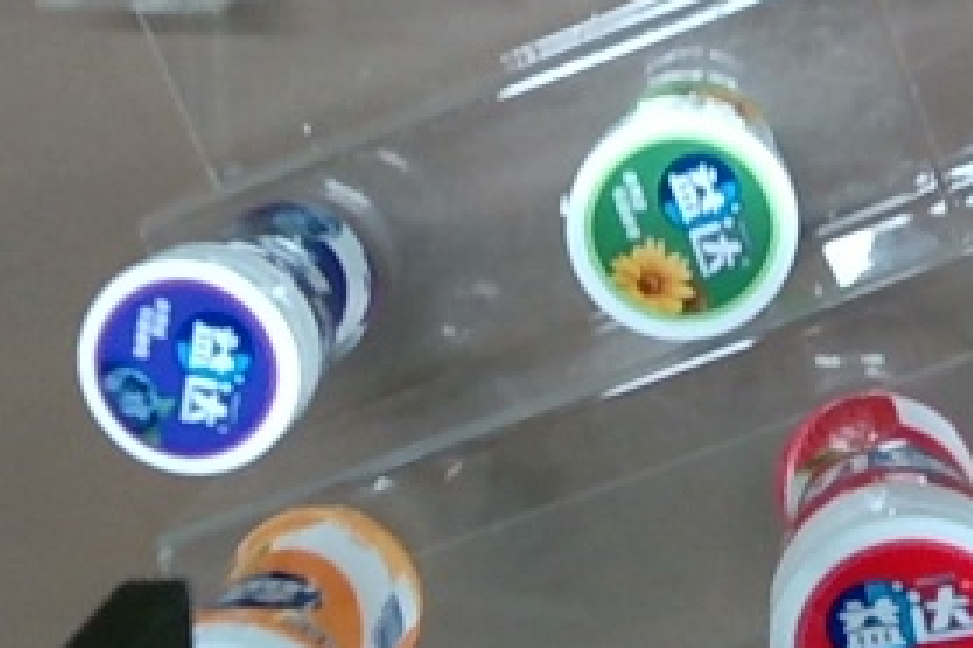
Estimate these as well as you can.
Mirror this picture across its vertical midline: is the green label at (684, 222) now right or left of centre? left
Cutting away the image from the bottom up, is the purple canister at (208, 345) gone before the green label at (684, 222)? yes
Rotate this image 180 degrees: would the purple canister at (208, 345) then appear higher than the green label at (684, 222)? yes
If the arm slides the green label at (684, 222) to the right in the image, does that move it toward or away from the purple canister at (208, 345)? away from
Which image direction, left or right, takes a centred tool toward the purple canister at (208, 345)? left
